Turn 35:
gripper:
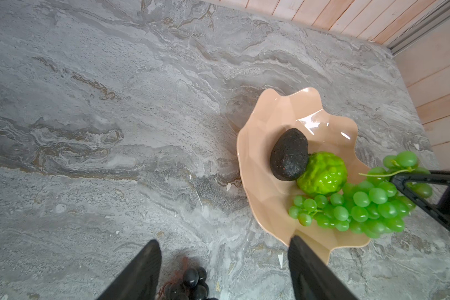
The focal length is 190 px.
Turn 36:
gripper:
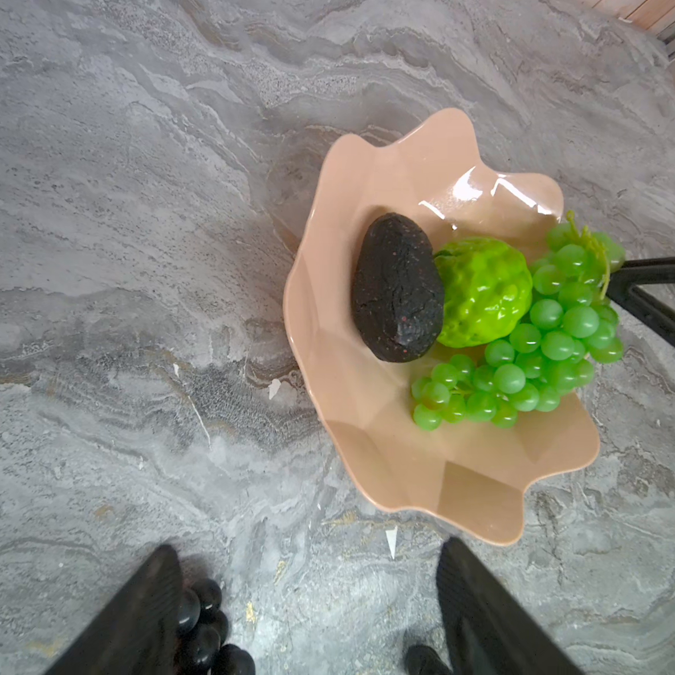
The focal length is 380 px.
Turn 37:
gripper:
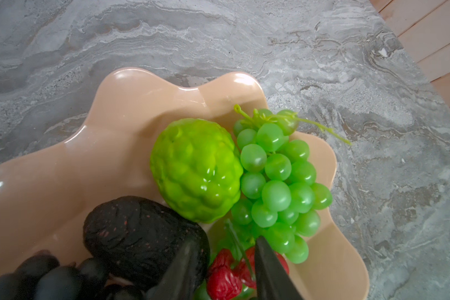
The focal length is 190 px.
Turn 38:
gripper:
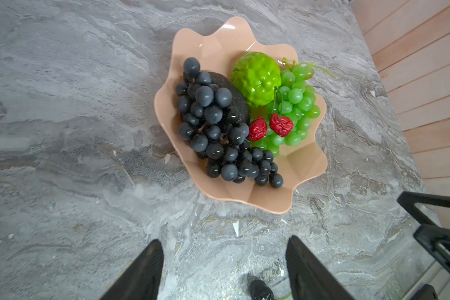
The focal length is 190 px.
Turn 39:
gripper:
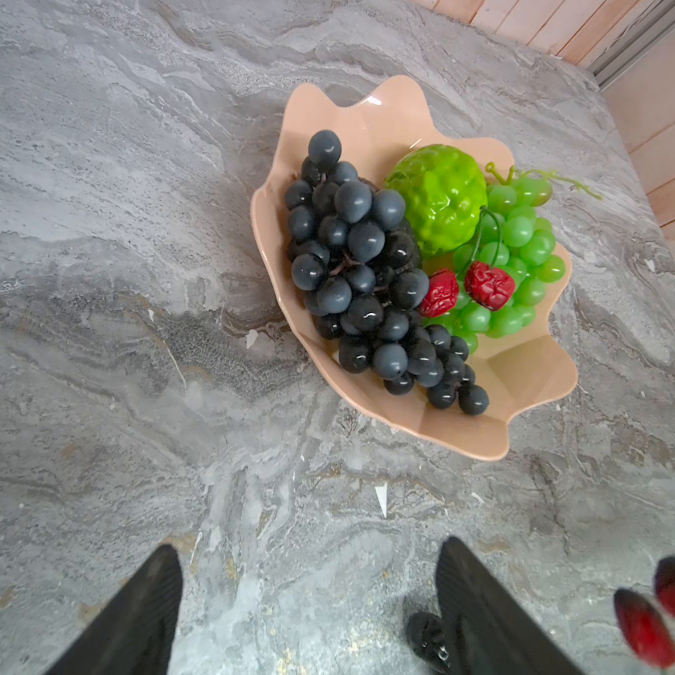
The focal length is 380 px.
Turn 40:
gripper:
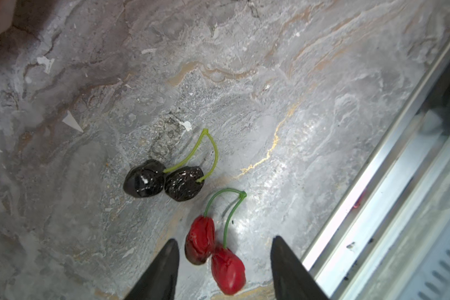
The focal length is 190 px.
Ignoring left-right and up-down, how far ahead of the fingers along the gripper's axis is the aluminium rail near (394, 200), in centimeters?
6.4 cm
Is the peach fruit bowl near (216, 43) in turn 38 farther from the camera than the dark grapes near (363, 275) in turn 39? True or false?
True
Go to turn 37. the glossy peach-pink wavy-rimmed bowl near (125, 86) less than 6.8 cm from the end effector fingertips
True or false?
False
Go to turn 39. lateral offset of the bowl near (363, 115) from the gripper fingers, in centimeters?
Right: 4.4 cm
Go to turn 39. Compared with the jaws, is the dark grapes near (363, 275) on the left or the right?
Right
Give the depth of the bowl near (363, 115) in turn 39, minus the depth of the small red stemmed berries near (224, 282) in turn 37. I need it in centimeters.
15.9 cm
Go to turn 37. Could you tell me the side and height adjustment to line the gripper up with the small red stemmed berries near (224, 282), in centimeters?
Right: 0.1 cm; down: 4.4 cm
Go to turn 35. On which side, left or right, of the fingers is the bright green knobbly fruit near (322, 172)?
Right
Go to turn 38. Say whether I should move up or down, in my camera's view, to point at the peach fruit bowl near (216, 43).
Up
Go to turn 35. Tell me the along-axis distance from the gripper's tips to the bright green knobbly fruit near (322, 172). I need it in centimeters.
16.4 cm
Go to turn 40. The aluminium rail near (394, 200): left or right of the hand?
Right
